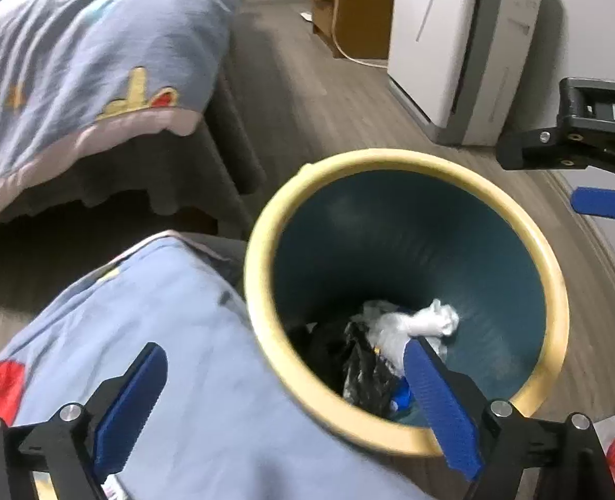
Input: Say which is more distant from the camera: the blue cartoon quilt at [43, 70] or the surface at [12, 267].
Output: Between the blue cartoon quilt at [43, 70] and the surface at [12, 267], the more distant from the lens is the surface at [12, 267].
Input: Which object, the surface at [73, 74] or the white appliance, has more distance to the camera?
Output: Looking at the surface at [73, 74] and the white appliance, the one further back is the white appliance.
Input: From where this photo was taken, how far away is the surface at [206, 392]?
Output: In camera coordinates, the surface at [206, 392] has a depth of 18 centimetres.
Input: Point to the crumpled white wrapper, then give the depth in cm.
Output: [422, 323], 38 centimetres
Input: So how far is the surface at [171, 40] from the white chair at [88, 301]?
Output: I can't spot any white chair.
